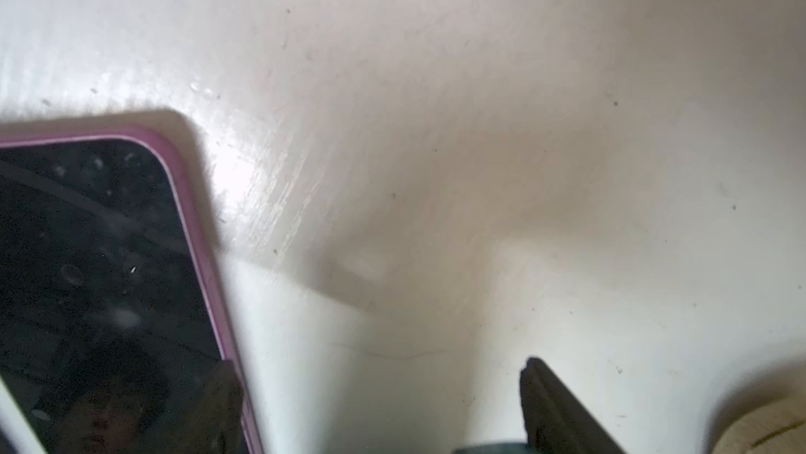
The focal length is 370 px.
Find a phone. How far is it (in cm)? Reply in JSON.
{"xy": [58, 230], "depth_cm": 10.2}
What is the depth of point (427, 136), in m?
0.112
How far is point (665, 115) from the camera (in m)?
0.118
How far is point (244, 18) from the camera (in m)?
0.095
